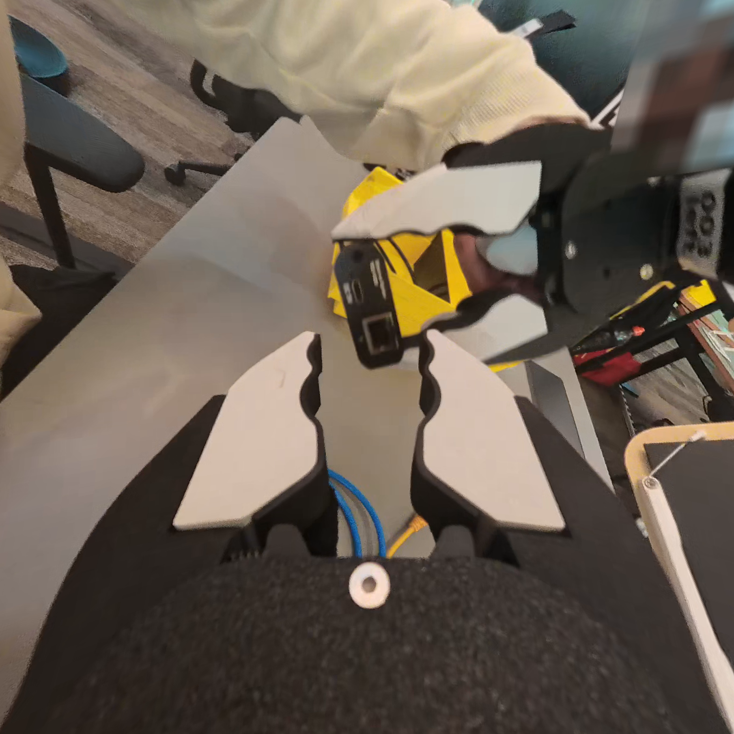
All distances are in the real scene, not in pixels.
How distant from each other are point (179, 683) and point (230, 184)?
50.7 cm

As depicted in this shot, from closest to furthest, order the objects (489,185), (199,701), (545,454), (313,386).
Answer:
(199,701) < (545,454) < (313,386) < (489,185)

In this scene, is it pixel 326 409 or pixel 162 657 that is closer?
pixel 162 657

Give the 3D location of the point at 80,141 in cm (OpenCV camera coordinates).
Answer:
(-27.4, -21.7, 31.2)

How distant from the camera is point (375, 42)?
0.203 metres

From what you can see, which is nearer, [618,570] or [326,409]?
[618,570]

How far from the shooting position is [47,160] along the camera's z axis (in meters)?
0.298

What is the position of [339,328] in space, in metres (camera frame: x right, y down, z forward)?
(-0.034, -0.049, 0.408)

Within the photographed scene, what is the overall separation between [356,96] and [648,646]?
0.292 meters

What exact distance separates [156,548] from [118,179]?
40.0 centimetres

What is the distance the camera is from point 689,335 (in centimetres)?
210.4

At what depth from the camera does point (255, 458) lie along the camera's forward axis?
0.074 m

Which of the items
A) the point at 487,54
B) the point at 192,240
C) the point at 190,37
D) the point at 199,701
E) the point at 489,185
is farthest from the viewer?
the point at 192,240

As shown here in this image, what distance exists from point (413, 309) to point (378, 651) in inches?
14.33

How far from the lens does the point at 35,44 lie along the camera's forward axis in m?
1.146

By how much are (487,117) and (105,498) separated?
354 millimetres

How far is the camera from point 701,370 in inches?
78.87

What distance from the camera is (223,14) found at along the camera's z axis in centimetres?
21.2

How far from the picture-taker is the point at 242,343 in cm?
32.9

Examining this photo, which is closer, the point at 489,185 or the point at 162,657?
the point at 162,657

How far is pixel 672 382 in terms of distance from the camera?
137.96 inches

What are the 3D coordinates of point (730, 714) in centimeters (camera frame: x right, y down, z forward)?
(26.8, 25.5, 24.2)

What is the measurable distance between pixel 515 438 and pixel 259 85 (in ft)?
1.058
